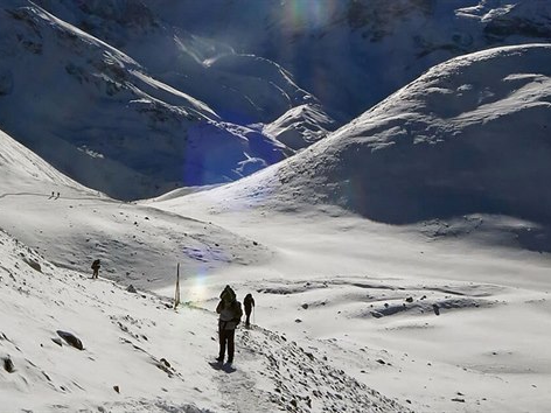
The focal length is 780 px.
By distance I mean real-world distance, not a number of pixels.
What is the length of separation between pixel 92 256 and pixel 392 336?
735 inches

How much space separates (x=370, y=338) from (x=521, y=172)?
44.6m

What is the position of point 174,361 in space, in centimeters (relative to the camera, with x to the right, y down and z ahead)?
(-188, 288, 1446)

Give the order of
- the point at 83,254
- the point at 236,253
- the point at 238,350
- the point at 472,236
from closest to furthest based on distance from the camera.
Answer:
the point at 238,350 < the point at 83,254 < the point at 236,253 < the point at 472,236

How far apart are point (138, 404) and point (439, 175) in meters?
67.6

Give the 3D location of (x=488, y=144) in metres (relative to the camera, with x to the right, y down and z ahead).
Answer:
(21.36, -6.26, 78.01)

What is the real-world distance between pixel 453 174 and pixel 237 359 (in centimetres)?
6145

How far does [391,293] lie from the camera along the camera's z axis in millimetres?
43227

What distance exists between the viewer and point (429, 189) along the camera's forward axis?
73.0 meters

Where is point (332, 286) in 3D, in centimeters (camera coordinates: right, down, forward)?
(329, 464, 4511)

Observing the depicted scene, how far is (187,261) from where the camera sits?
48.9 metres

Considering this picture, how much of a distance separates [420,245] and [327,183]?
57.2 feet

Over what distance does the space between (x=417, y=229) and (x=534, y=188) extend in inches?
501

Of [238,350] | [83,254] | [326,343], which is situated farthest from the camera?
[83,254]

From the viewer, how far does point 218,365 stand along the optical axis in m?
15.6

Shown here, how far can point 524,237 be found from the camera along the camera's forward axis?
62.0 meters

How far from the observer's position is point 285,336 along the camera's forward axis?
82.0ft

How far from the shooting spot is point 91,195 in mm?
64471

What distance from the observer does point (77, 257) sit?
43995mm

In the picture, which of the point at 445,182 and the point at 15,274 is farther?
the point at 445,182

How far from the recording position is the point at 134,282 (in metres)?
43.7

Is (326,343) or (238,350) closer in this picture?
(238,350)
